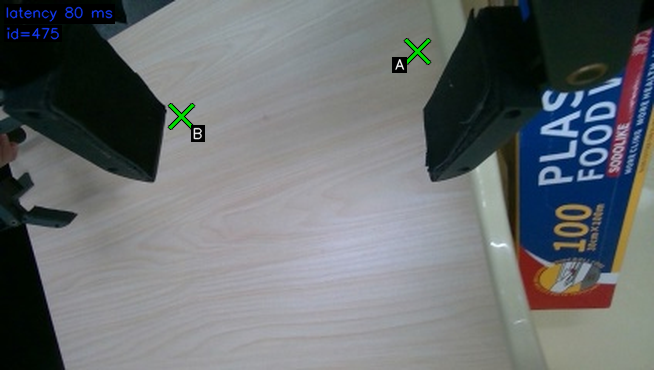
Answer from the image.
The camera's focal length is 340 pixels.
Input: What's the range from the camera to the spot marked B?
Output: In camera coordinates, the spot marked B has a depth of 35.7cm.
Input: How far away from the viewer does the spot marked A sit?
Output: The distance from the camera to the spot marked A is 27.6cm.
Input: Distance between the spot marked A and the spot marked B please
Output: Measured in 3D, the distance from the spot marked A to the spot marked B is 24.7cm.
